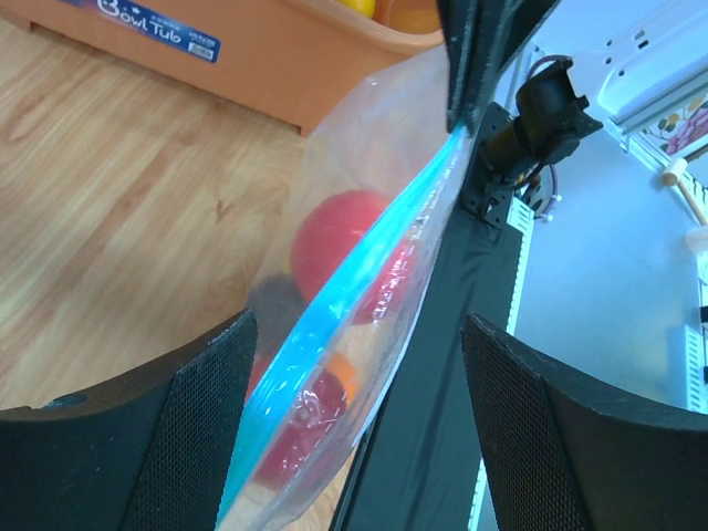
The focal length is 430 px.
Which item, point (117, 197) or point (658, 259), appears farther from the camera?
point (658, 259)

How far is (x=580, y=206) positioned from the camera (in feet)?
2.10

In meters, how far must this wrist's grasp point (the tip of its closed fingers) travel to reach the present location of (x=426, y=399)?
0.29

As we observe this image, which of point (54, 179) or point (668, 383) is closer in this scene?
point (54, 179)

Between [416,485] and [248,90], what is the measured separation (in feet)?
1.24

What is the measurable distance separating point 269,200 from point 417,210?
0.921 ft

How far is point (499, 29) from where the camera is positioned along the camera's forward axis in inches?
5.36

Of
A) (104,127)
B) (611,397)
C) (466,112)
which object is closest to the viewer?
(611,397)

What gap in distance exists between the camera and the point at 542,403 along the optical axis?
8.6 centimetres

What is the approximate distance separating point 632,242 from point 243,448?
724 millimetres

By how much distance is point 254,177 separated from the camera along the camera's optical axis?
0.41m

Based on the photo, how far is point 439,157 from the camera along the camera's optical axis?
152 millimetres

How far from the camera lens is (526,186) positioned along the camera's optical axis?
588 mm

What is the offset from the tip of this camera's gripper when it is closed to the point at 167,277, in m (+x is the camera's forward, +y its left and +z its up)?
(0.193, 0.153, 0.014)

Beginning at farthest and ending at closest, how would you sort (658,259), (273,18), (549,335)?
(658,259) > (549,335) > (273,18)

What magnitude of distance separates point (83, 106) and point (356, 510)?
402 mm

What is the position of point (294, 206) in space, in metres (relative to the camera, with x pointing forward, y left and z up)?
(0.417, 0.064, 0.060)

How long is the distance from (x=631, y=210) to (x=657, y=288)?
0.13 meters

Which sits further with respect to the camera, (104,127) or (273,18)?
(104,127)

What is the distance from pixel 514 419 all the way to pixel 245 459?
80 mm

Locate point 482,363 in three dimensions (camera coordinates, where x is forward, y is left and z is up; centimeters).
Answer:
(12.7, -3.6, -2.8)

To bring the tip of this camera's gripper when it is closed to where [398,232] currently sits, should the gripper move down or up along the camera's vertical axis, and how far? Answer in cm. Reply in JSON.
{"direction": "up", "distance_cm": 3.3}

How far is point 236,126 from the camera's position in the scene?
0.41 m

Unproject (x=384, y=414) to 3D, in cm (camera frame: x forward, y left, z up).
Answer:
(38.9, -2.1, -13.1)

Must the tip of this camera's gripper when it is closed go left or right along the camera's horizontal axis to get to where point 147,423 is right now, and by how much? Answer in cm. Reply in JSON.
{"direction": "left", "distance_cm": 3.6}

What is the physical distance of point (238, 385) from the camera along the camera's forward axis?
12.8 cm

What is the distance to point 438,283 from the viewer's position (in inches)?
18.39
